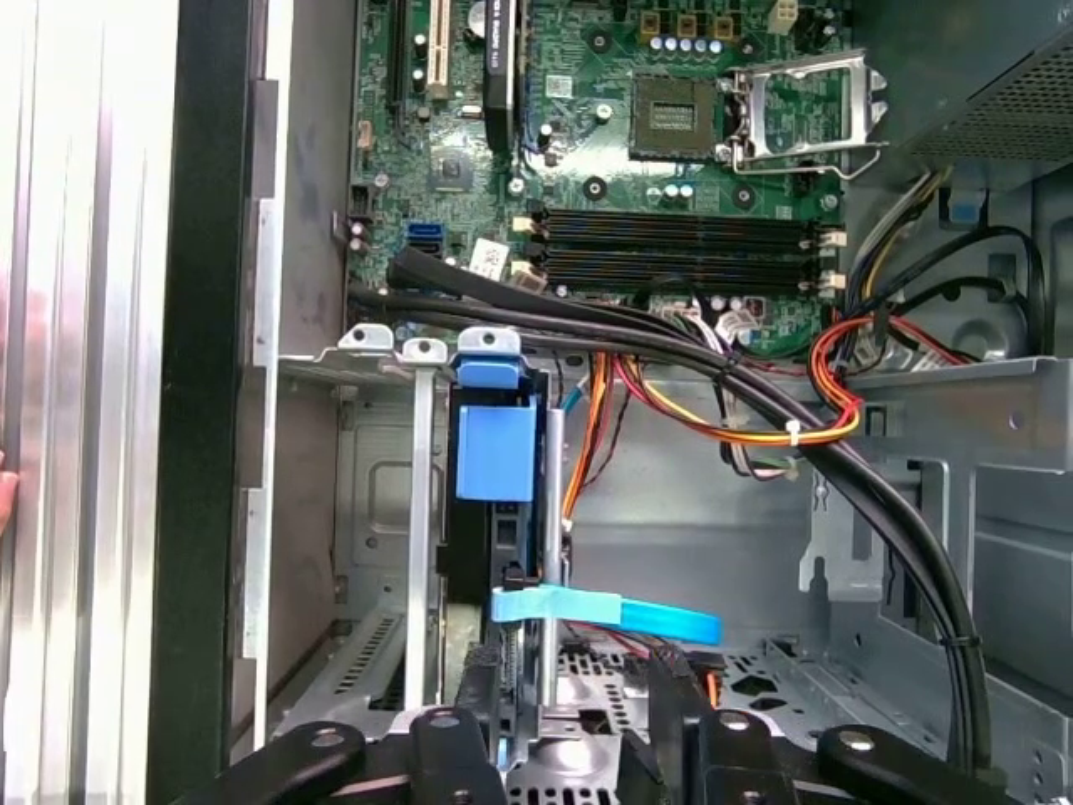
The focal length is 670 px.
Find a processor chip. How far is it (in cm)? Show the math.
Pixel: (673, 126)
Edge pixels: (633, 117), (715, 120)
Apparent size = √((715 - 633)² + (120 - 117)²) = 82 px
Physical size ≈ 4.1 cm
Depth = focal length · physical size / apparent size = 670 · 4.1 / 82 = 33.5 cm
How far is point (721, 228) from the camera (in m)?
0.327
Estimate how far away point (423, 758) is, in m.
0.093
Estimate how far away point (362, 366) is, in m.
0.219
